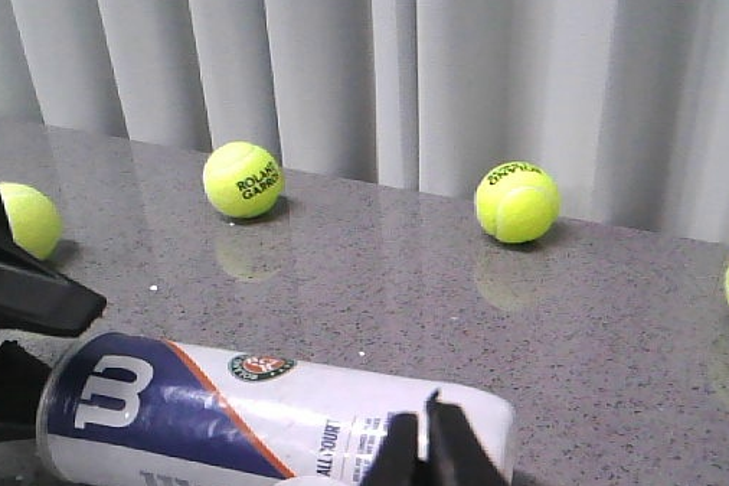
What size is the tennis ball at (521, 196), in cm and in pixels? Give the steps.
True size ≈ 6.6 cm
Endpoints: (486, 232), (545, 174)
Size in pixels = sqrt((545 - 486)^2 + (232 - 174)^2) = 83 px
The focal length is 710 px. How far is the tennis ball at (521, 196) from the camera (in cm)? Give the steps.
Distance from the camera = focal length * true size / size in pixels = 710 * 6.6 / 83 = 56.5 cm
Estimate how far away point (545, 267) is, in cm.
56.2
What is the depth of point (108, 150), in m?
0.820
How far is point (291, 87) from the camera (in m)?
0.708
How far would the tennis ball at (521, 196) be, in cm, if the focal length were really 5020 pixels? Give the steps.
Distance from the camera = focal length * true size / size in pixels = 5020 * 6.6 / 83 = 399.2 cm
